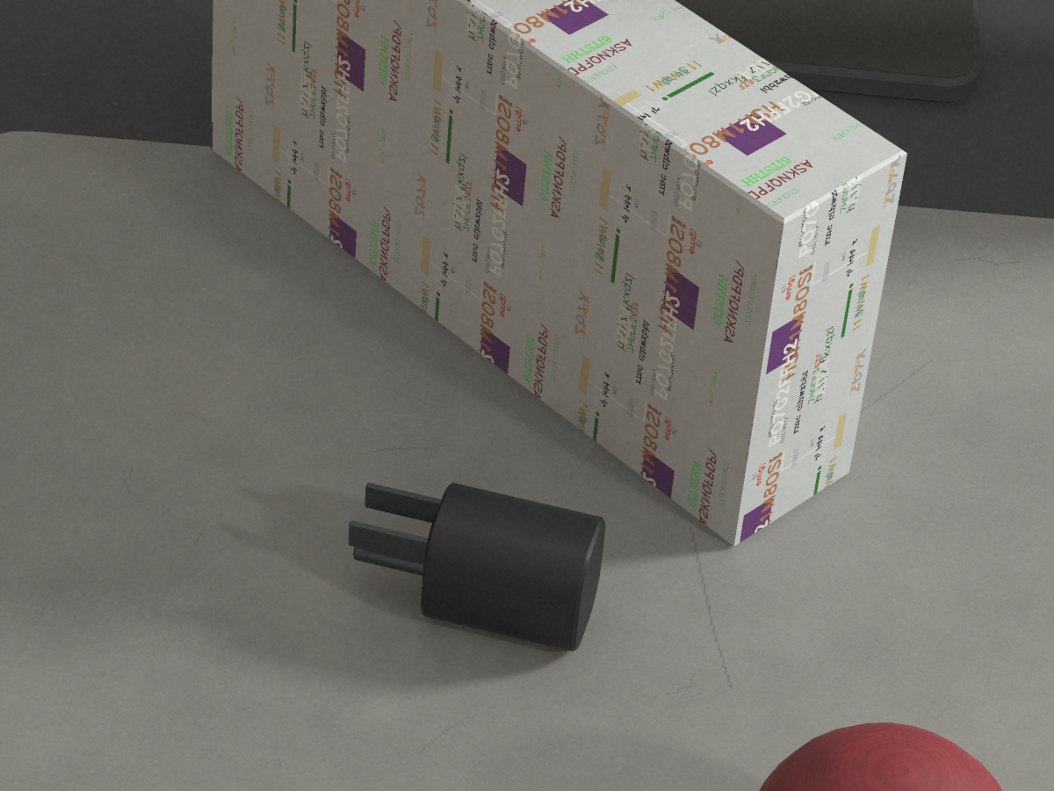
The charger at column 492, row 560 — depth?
75.1 centimeters
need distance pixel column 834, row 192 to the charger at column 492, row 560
10.8 centimeters
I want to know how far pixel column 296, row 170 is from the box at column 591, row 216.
11.1 centimeters
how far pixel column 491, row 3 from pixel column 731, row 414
10.7 centimeters
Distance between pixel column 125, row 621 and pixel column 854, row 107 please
26.8 centimeters
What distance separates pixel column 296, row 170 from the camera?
86.4 centimeters
